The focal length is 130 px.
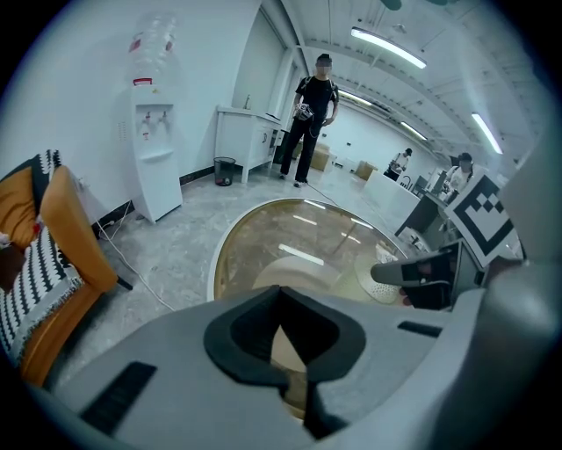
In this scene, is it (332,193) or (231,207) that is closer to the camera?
(231,207)

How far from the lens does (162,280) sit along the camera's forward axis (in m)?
0.498

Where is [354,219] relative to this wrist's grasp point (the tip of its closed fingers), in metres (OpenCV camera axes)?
(0.305, -0.067, 0.401)

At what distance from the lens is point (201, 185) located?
125.6 centimetres

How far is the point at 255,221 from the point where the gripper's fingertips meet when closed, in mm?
253

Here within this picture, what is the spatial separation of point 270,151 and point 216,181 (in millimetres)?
1047

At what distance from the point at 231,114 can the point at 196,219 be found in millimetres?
1130

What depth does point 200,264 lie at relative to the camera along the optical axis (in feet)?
2.080

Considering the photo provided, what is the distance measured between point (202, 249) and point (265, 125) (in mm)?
1474

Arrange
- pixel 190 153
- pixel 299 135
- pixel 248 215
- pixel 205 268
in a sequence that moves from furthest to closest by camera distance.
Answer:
pixel 299 135 → pixel 190 153 → pixel 205 268 → pixel 248 215

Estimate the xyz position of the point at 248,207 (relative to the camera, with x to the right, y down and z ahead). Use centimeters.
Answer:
(-26.8, -13.0, 116.0)

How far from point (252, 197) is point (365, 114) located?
5773 mm

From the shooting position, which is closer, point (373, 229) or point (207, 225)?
point (373, 229)

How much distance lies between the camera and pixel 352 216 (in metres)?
0.514

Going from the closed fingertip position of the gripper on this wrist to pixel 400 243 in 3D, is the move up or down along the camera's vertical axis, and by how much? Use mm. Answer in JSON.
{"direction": "down", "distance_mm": 234}

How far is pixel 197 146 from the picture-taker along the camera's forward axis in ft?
3.708

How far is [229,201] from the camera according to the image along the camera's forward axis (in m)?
1.159

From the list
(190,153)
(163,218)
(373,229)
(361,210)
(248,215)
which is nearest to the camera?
(248,215)

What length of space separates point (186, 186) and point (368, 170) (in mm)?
5857

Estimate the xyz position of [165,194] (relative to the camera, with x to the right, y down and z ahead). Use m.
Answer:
(-0.785, -0.192, 0.746)

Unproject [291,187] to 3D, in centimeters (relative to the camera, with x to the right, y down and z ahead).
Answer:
(16.3, -47.7, 177.8)

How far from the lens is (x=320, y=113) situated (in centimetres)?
135.2

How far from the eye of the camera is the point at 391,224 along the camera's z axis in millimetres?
1824

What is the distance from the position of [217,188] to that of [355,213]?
5.809 feet

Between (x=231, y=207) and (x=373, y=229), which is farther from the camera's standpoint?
(x=231, y=207)

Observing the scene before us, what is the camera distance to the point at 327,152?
3.188 meters

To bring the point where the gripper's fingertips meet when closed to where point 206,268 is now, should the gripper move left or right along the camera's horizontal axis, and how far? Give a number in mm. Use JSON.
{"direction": "left", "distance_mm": 389}
